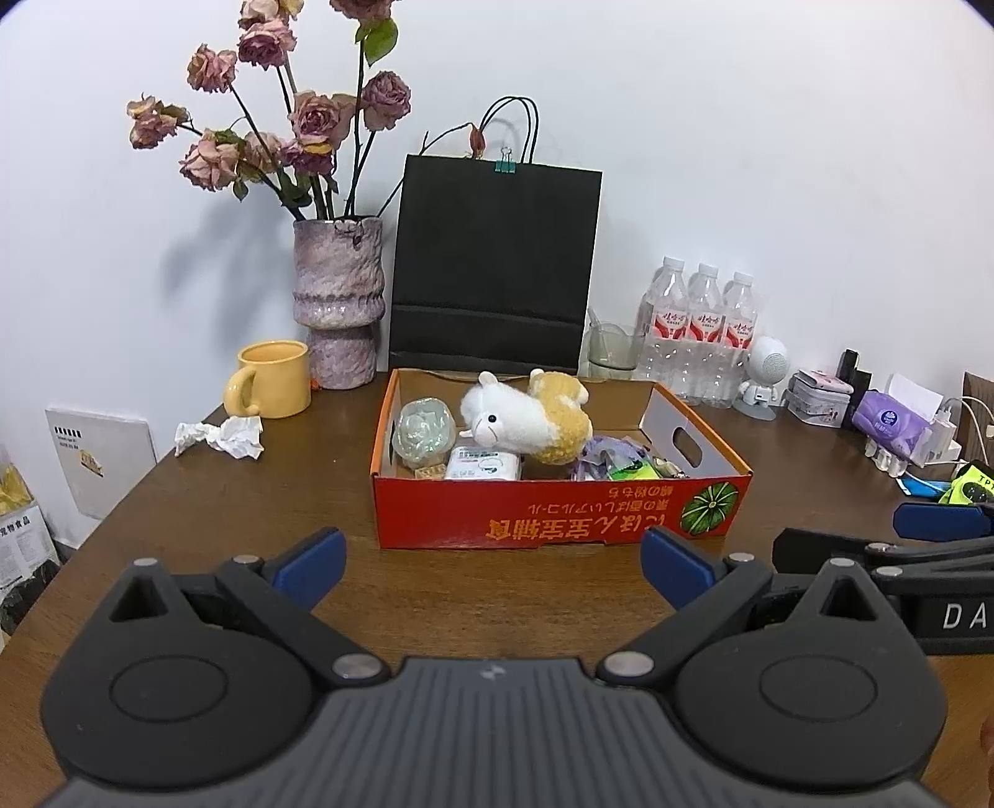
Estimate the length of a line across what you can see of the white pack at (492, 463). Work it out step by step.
Real size ≈ 6.3 cm
Edges: (449, 463), (520, 464)
Apparent size = √((520 − 449)² + (464 − 463)²) = 71 px
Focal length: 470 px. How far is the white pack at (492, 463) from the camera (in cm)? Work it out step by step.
Distance = focal length × real size ÷ apparent size = 470 × 6.3 ÷ 71 = 41.7 cm
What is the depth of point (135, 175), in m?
0.577
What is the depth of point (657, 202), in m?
0.624
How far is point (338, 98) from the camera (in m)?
0.409
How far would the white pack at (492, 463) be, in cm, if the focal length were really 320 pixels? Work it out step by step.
Distance = focal length × real size ÷ apparent size = 320 × 6.3 ÷ 71 = 28.4 cm
